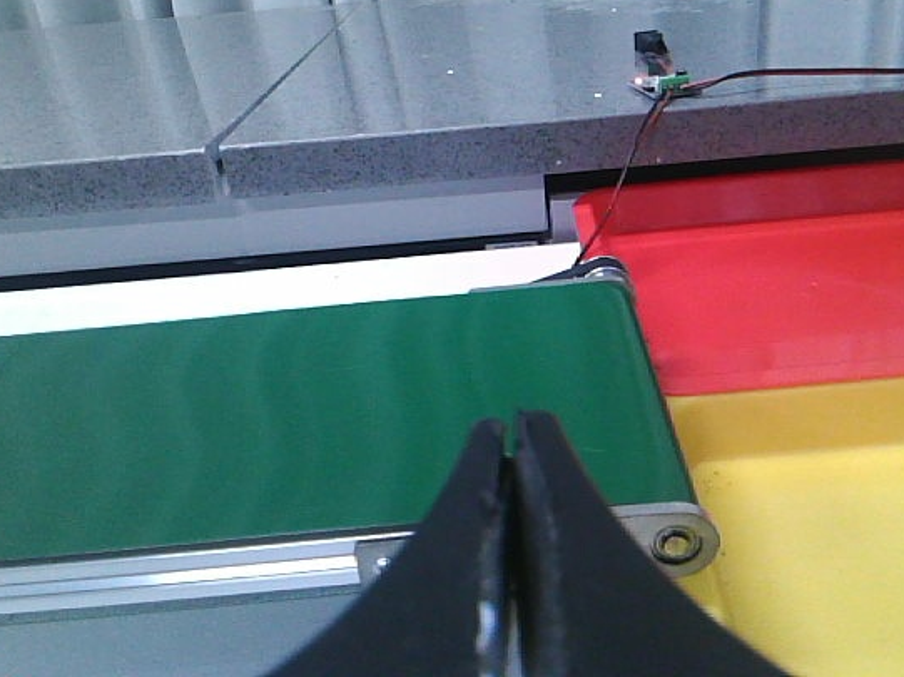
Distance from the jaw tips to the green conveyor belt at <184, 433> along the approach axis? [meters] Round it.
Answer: Looks like 0.18 meters.
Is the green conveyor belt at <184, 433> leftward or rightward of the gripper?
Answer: From what I can see, left.
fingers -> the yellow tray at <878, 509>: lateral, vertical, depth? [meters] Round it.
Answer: The yellow tray at <878, 509> is 0.15 meters right, 0.15 meters down and 0.19 meters forward.
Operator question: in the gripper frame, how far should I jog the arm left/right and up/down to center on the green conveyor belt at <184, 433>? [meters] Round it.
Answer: The alignment correction needed for the green conveyor belt at <184, 433> in the gripper's frame is 0.13 meters left and 0.11 meters down.
